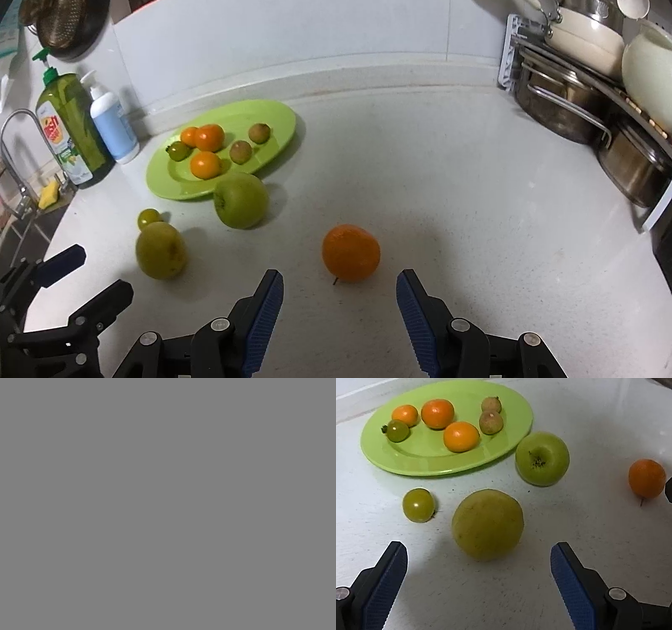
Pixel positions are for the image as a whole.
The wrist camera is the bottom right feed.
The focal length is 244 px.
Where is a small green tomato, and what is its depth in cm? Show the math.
Position in the image: (418, 505)
Opposite edges: (401, 505), (436, 505)
Apparent span = 436 − 401 = 35 px
True span ≈ 2.9 cm
Distance from the camera = focal length × true span / apparent span = 244 × 2.9 / 35 = 20.2 cm
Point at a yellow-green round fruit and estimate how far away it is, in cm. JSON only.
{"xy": [488, 524], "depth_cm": 15.1}
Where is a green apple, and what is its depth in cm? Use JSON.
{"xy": [542, 459], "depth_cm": 20.1}
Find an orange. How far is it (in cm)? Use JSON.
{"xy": [646, 477], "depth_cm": 18.3}
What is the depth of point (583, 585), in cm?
7.7
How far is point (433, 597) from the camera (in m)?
0.158
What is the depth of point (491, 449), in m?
0.243
